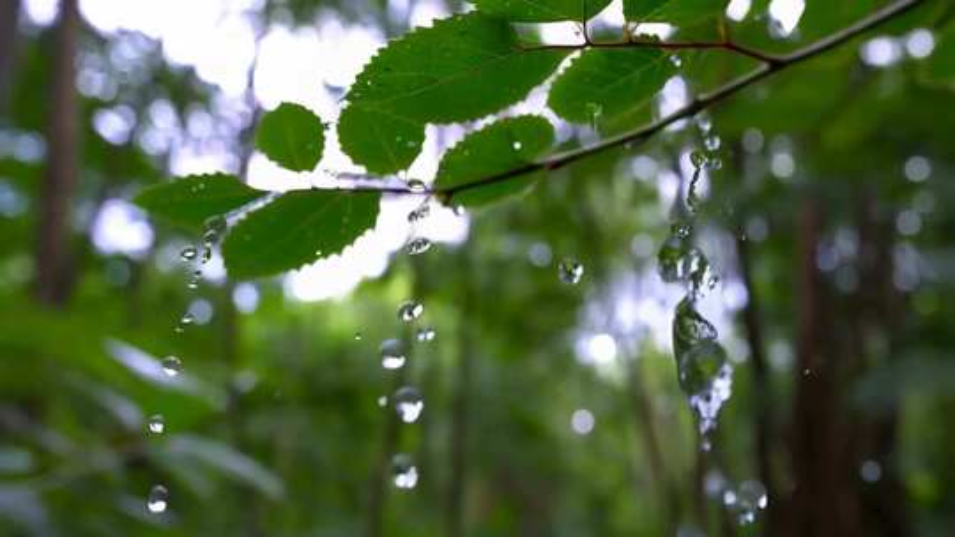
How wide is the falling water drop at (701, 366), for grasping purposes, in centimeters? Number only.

1.2

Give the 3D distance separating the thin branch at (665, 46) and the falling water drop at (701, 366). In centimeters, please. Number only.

8.6

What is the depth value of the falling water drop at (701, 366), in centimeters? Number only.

38.9

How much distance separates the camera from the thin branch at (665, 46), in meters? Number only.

0.344

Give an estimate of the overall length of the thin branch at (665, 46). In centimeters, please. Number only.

5.5

